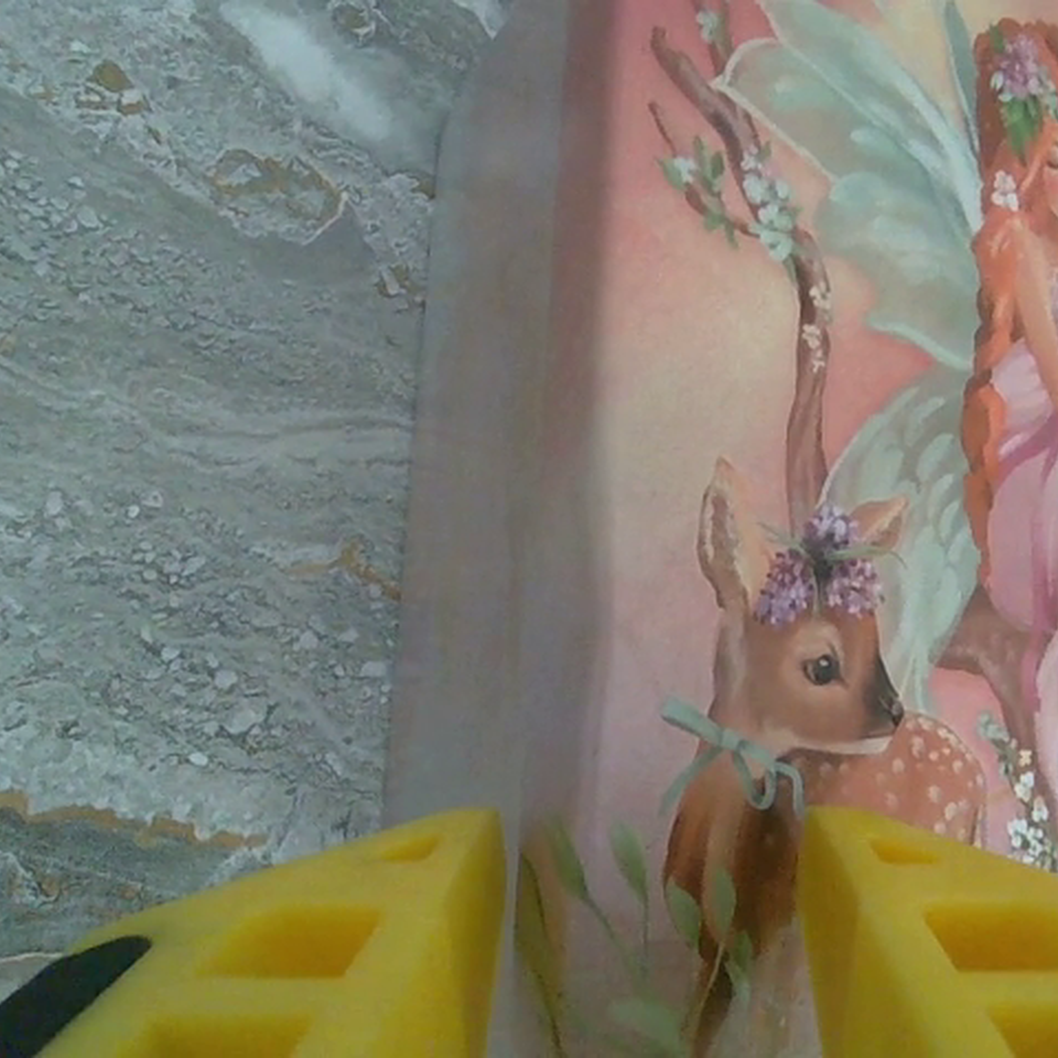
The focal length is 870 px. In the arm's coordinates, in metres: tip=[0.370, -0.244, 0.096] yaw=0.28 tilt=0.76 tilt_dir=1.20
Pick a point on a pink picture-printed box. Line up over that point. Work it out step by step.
Pink picture-printed box: pixel (933, 446)
Where the gripper would land: (651, 855)
Error right in the picture ≈ 0.035 m
Error up in the picture ≈ 0.047 m
Picture right, in the arm's axes = (cos(yaw), sin(yaw)) = (cos(0.28), sin(0.28)) = (0.961, 0.276)
Picture up, in the arm's axes = (-sin(yaw), cos(yaw)) = (-0.276, 0.961)
Move = error right × picture right + error up × picture up = 0.035 × (0.961, 0.276) + 0.047 × (-0.276, 0.961) = (0.021, 0.055) m
Goal = tip + move = (0.370, -0.244) + (0.021, 0.055) = (0.391, -0.189) m
Length of the move = √(0.021² + 0.055²) = 0.059 m
Lined up before the move (within 0.02 m)? 0.059 ≥ 0.02, so no
